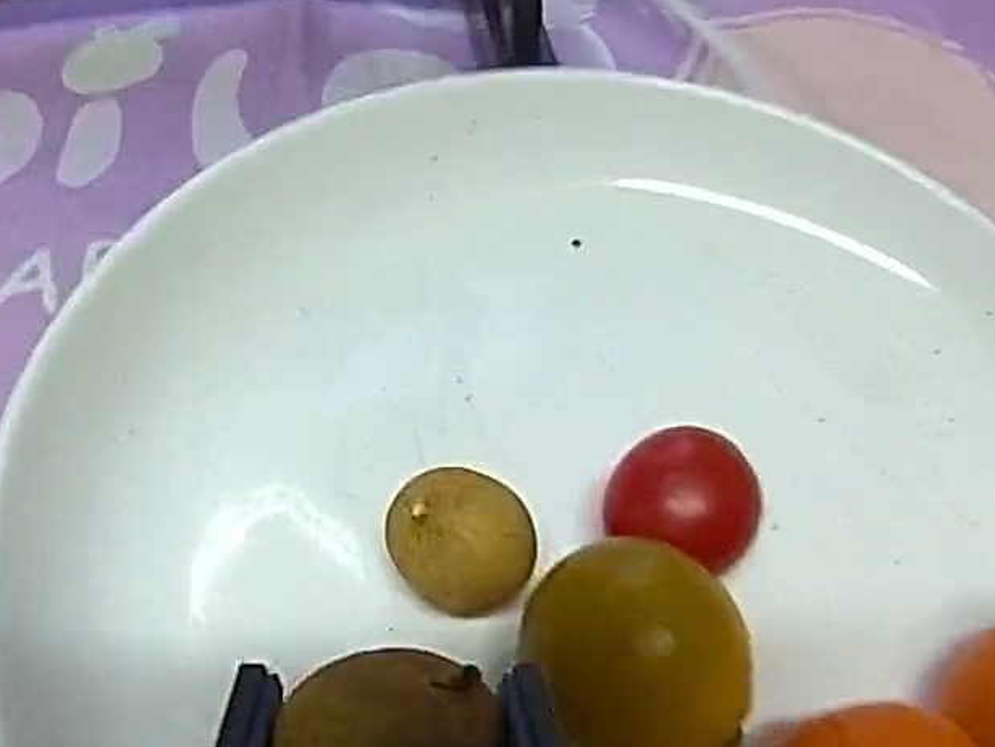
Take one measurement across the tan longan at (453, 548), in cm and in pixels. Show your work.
Real span ≈ 2.5 cm
Edges: (410, 592), (512, 490)
Span in pixels = √((512 - 410)² + (592 - 490)²) = 144 px
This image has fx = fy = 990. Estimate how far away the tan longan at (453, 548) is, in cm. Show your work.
Depth = focal length × real span / span in pixels = 990 × 2.5 / 144 = 17.2 cm
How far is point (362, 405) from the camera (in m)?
0.211
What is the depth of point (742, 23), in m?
0.292
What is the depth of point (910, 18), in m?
0.295
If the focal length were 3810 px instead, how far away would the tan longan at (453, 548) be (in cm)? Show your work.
Depth = focal length × real span / span in pixels = 3810 × 2.5 / 144 = 66.1 cm
